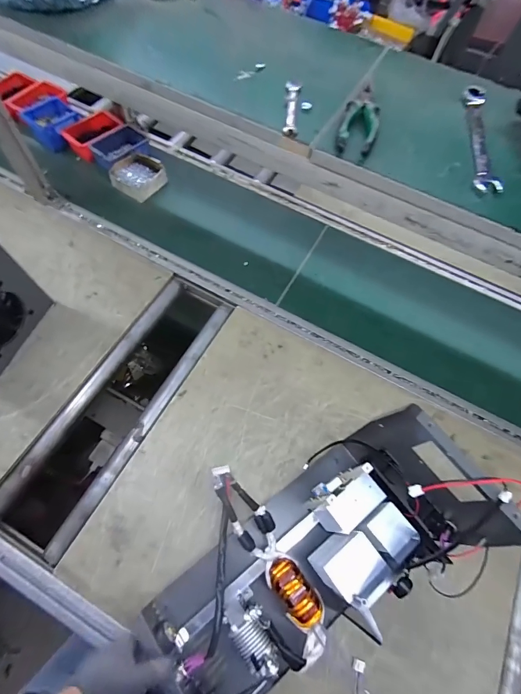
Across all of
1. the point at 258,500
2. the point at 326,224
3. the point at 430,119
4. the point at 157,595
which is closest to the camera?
the point at 430,119

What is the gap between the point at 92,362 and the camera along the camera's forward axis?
726 mm

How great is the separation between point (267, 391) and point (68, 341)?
0.438 m

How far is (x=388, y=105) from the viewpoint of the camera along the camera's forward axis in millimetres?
507

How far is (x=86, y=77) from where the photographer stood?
53.0cm

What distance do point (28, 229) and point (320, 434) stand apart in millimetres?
847

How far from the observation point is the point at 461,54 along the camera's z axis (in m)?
0.826

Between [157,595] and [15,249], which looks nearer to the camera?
[157,595]

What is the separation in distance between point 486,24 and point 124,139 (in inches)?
36.62

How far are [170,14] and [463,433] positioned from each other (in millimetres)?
943

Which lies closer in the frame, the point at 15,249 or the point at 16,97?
the point at 15,249

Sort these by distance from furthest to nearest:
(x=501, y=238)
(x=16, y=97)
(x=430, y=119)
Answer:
(x=16, y=97) → (x=430, y=119) → (x=501, y=238)

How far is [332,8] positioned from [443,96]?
1.148 metres

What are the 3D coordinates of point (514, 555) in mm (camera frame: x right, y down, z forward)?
(450, 371, 612)

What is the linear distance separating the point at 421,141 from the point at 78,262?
74.7 centimetres

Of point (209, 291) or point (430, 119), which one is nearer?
point (430, 119)

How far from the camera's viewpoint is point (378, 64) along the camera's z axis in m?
0.539

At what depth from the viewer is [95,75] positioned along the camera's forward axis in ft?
1.692

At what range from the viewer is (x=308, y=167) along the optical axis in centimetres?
47.3

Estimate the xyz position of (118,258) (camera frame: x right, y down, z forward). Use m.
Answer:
(-0.343, -0.212, 0.833)

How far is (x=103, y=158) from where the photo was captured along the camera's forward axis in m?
0.918

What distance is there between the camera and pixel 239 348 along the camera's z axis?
0.763 metres

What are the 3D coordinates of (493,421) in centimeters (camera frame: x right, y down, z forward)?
(49.2, 15.7, 72.9)
